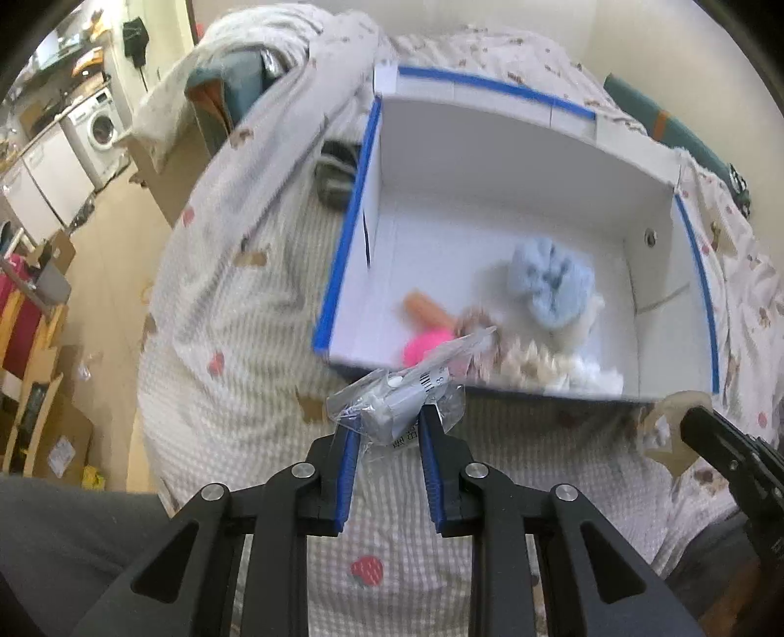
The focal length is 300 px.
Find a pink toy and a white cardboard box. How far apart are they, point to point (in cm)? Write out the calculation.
Pink toy: pixel (417, 348), depth ≈ 24.3 cm
White cardboard box: pixel (469, 164), depth ≈ 26.6 cm
Gap in the image plane ≈ 19.3 cm
Depth gap = 26.6 - 24.3 = 2.3 cm
Distance = √(gap in the image plane² + depth gap²) = √(19.3² + 2.3²) = 19.4 cm
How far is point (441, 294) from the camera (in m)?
0.282
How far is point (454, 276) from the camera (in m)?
0.288
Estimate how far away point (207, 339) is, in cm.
26.9
